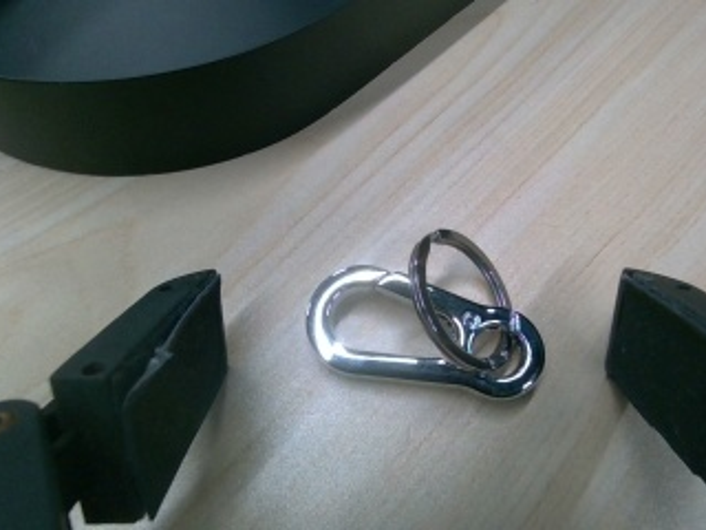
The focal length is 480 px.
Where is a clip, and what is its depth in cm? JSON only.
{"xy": [501, 374], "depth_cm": 10.0}
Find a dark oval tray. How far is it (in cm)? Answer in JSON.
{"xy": [107, 87], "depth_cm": 10.0}
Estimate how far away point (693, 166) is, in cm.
12.9
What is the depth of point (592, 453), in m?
0.094
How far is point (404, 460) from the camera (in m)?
0.093
